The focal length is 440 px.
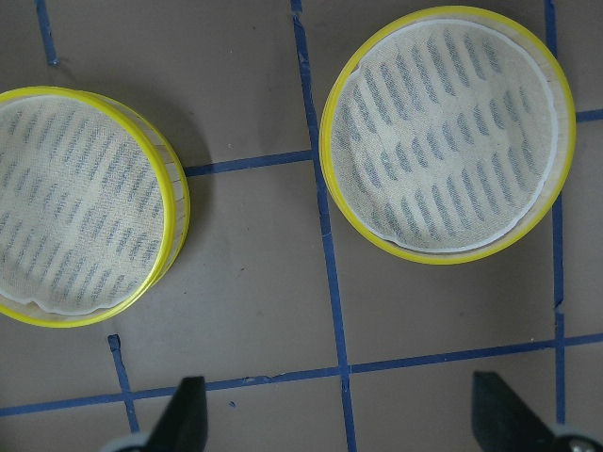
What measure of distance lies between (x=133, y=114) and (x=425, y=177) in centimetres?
28.3

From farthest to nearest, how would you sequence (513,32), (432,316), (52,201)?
(432,316)
(52,201)
(513,32)

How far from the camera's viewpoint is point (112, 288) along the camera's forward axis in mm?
432

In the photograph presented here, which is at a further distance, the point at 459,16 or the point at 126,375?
the point at 126,375

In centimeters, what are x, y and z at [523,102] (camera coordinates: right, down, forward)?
(20.3, -11.4, 40.3)

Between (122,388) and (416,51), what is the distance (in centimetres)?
46.7

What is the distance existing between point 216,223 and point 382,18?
0.259 meters

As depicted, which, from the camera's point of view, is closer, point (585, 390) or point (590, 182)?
point (590, 182)

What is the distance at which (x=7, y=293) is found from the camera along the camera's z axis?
42.1 centimetres

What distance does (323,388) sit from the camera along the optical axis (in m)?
0.488

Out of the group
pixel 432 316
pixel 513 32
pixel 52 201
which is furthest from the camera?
pixel 432 316

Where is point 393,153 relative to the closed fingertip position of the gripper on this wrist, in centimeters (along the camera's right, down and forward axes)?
(7.4, -12.7, 25.7)

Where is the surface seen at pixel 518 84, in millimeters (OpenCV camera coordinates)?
(196, -130, 399)

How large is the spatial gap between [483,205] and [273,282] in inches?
8.86

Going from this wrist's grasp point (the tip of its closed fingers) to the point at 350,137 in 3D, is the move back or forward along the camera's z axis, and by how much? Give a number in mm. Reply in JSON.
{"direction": "forward", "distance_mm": 251}

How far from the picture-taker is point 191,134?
1.437ft

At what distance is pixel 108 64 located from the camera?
426mm

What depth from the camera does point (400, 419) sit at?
1.623 ft

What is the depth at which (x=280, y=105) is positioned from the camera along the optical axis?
1.421 ft

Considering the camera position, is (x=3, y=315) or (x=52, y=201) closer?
(x=52, y=201)

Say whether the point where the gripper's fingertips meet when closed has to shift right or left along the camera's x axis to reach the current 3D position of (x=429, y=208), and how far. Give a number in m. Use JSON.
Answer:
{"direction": "right", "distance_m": 0.110}

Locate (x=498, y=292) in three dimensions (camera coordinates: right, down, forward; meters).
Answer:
(0.208, 0.071, 0.467)

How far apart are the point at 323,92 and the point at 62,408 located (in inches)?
17.86

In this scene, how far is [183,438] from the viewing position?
119mm

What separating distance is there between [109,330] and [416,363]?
33.8cm

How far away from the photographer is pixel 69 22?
1.375 feet

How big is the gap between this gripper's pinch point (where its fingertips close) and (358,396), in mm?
359
